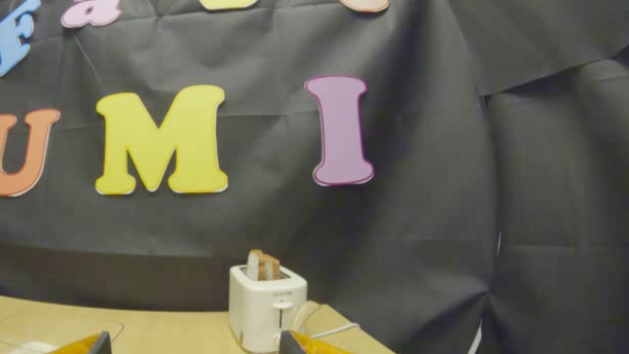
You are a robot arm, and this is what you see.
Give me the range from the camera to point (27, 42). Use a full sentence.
From where the picture was taken, point (27, 42) is about 30.7 inches away.
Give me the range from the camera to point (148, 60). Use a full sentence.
From where the picture was taken, point (148, 60) is about 32.4 inches away.
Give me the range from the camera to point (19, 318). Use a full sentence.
From where the picture was taken, point (19, 318) is about 19.8 inches away.
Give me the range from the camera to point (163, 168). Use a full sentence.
From where the picture was taken, point (163, 168) is about 30.7 inches away.
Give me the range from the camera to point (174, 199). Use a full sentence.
From where the picture was taken, point (174, 199) is about 30.6 inches away.
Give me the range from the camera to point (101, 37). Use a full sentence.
From where the picture was taken, point (101, 37) is about 32.2 inches away.
